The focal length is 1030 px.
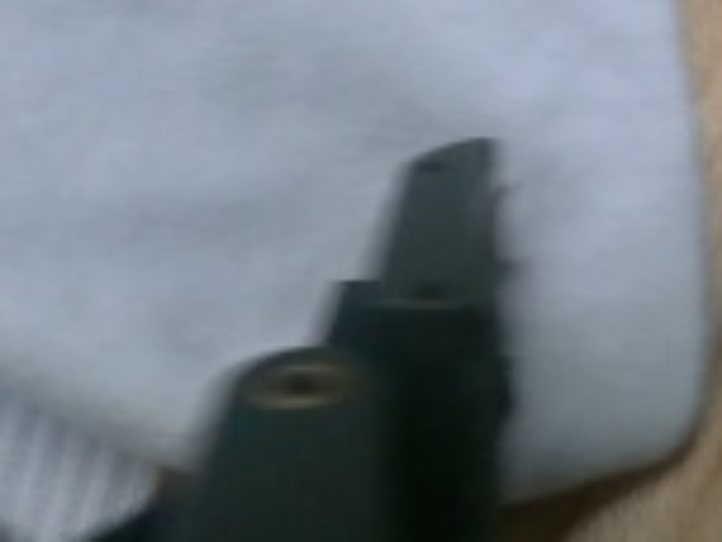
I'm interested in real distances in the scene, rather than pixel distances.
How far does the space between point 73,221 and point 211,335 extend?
18mm

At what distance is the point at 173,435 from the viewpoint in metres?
0.098

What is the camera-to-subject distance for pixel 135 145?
0.108 metres

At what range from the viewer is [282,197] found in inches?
4.08

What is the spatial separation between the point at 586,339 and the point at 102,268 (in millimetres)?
47

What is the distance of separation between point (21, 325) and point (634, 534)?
62 mm

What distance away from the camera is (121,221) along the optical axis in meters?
0.106

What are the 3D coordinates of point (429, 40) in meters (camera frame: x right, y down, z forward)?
(0.007, -0.024, 0.106)

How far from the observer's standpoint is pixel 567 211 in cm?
9.8

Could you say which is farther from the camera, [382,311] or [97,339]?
[97,339]

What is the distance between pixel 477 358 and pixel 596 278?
24 millimetres

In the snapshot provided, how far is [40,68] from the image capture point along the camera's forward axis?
11.3 centimetres

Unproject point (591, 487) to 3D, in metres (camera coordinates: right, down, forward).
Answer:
(0.022, 0.021, 0.098)

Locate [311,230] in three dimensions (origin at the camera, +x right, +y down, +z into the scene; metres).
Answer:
(-0.004, -0.004, 0.102)

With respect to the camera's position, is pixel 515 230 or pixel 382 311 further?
pixel 515 230

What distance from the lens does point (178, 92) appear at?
0.109m

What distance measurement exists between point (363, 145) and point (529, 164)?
0.017 m

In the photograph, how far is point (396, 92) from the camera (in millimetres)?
104

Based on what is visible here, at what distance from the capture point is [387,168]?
10.3 cm
